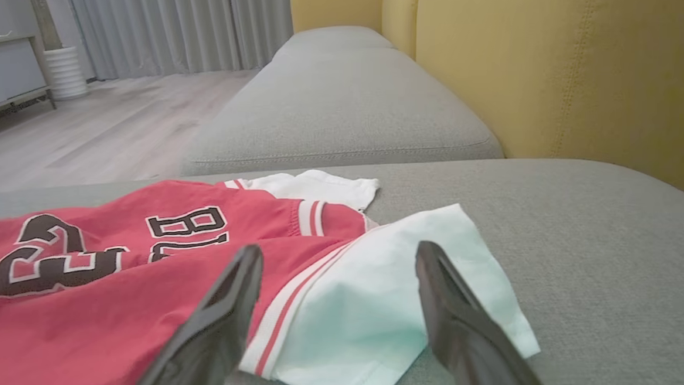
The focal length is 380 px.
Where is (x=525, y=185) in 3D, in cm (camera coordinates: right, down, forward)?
(18.3, -0.7, 38.3)

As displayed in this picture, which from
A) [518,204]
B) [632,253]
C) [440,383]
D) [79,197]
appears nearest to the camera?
[440,383]

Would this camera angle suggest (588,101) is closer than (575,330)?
No

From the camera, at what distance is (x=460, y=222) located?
0.21 meters

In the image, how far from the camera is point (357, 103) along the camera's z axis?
73.3 centimetres

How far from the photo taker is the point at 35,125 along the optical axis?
90.25 inches

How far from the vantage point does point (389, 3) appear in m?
2.23

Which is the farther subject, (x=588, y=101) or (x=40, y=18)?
(x=40, y=18)

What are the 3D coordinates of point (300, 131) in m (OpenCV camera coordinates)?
(-0.071, -0.103, 0.657)

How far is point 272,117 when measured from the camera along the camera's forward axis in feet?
2.33

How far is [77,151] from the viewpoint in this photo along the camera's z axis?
1780 millimetres

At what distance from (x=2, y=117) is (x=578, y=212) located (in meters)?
3.40

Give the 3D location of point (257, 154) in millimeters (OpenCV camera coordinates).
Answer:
(-138, -62, 628)

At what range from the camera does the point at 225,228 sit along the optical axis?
0.30m

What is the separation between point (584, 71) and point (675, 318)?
0.40 m

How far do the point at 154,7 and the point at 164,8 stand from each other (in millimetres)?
89

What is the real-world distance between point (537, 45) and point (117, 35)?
393.8cm

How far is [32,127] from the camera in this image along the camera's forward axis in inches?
87.88

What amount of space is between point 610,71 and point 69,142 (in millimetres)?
2248

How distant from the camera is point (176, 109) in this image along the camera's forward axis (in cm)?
240.0

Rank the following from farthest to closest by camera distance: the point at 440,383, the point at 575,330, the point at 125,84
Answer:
the point at 125,84 → the point at 575,330 → the point at 440,383

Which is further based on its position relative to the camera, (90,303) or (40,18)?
(40,18)

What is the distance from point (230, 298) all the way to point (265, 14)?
3.79m
